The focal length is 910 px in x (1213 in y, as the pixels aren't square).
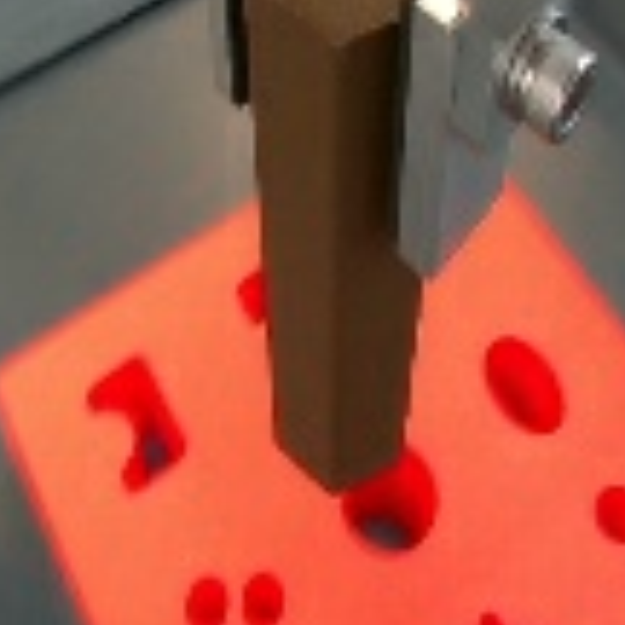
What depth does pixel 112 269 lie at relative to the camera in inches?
17.52

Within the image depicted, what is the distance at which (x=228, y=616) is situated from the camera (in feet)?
1.048

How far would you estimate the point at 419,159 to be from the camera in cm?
12.6

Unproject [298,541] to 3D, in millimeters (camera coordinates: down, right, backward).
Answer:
(63, -5, -333)

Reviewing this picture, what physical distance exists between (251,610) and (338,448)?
0.536 ft

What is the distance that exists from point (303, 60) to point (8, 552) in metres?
0.304

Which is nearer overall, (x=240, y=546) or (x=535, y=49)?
(x=535, y=49)

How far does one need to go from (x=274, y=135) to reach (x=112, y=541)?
222 mm

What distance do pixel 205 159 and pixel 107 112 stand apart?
0.060m

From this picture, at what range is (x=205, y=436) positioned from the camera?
351mm

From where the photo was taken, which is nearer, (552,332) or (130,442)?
(130,442)

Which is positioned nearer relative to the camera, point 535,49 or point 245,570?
point 535,49

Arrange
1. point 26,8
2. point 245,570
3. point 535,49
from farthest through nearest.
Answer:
point 26,8
point 245,570
point 535,49

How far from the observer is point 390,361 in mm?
172

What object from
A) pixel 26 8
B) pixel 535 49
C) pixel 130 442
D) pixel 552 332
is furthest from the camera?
pixel 26 8

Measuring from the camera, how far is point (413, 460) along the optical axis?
354 mm

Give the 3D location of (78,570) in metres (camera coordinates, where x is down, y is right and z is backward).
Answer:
(0.070, -0.085, -0.325)

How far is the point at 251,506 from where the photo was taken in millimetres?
339

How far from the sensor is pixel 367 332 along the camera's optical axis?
16.1 cm

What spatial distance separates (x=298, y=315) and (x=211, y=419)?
19.9cm

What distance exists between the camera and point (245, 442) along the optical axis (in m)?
0.350

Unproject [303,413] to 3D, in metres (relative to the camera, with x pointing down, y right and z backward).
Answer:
(0.015, -0.002, -0.180)
